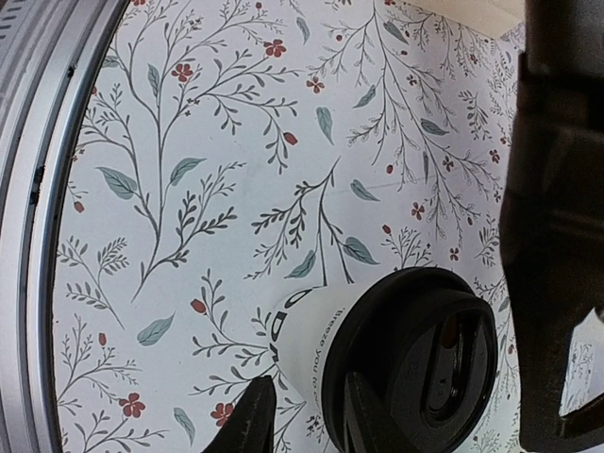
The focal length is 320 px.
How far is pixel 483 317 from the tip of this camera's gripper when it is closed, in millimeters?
71

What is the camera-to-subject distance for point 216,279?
200 millimetres

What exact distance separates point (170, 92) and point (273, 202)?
11.1 centimetres

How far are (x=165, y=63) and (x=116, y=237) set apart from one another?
0.132 meters

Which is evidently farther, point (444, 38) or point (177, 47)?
point (444, 38)

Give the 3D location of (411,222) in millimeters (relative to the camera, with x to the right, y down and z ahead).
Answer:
(88, -2, 252)

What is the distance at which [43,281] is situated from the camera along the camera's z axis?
162mm

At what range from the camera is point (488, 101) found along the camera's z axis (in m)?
0.312

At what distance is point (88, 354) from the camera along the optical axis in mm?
166

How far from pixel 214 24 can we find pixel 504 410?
478 mm

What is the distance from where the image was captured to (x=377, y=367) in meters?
0.095

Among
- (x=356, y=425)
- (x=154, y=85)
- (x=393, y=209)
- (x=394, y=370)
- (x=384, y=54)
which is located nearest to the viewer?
(x=356, y=425)

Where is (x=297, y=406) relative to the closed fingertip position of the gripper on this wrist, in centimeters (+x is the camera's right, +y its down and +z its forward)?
(-0.5, 7.7, 11.1)

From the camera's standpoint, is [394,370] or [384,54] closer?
[394,370]

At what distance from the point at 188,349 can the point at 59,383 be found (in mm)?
99

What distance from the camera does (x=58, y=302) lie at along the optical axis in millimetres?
164

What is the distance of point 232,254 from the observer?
206 millimetres

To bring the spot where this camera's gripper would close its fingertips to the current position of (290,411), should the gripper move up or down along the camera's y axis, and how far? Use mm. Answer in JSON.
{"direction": "down", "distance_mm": 81}

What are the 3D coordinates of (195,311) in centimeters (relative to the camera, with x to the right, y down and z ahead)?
(-6.9, 5.6, 19.3)

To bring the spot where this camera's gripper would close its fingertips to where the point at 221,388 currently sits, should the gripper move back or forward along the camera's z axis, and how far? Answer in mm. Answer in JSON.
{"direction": "forward", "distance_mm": 98}

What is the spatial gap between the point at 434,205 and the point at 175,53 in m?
0.246

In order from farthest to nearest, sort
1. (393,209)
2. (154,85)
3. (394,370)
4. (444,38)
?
(444,38)
(393,209)
(154,85)
(394,370)

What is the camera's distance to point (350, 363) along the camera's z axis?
0.330 feet

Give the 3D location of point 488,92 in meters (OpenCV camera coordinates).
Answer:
(0.219, -0.157, 0.316)

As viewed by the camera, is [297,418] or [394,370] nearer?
[394,370]

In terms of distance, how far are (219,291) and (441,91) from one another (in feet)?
0.910

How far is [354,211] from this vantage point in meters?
0.237
